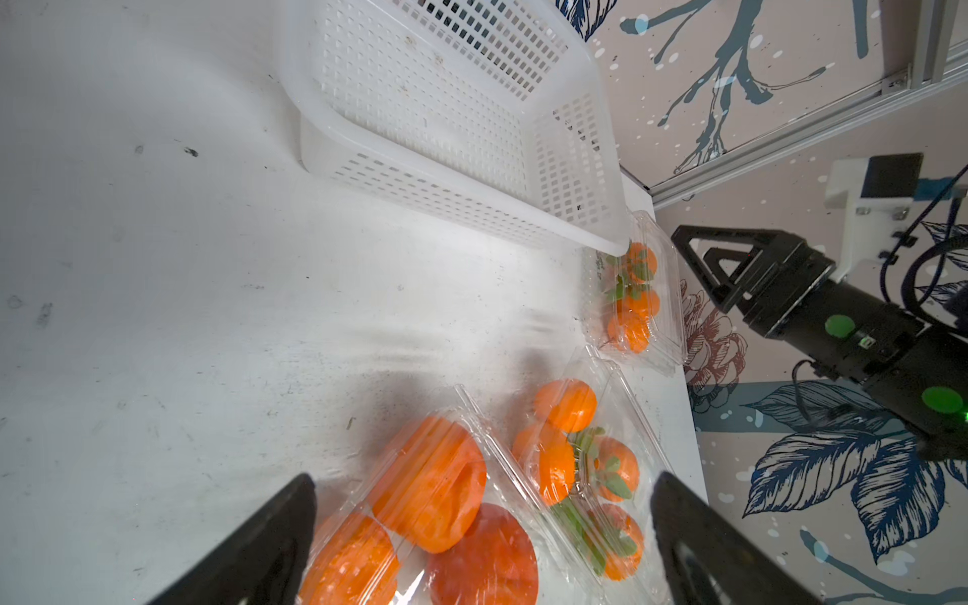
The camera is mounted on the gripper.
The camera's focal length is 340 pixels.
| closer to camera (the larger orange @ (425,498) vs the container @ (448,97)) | The larger orange |
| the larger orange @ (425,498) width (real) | 0.062 m |
